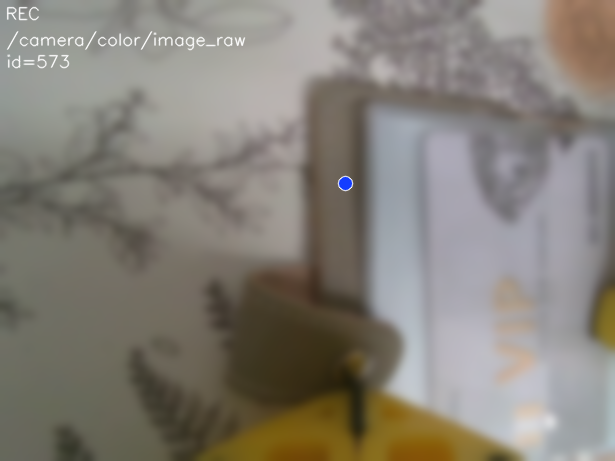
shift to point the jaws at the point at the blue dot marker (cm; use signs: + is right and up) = -0.3, 4.6
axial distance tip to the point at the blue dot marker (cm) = 2.4
